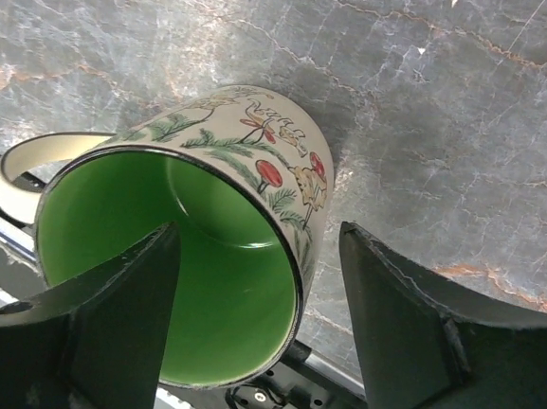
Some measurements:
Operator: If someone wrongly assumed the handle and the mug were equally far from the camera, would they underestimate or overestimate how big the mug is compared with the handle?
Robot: Overestimate
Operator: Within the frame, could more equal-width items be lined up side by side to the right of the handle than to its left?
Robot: Yes
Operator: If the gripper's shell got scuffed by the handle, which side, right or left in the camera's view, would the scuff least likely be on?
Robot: Right
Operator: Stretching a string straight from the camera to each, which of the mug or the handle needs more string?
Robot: The handle
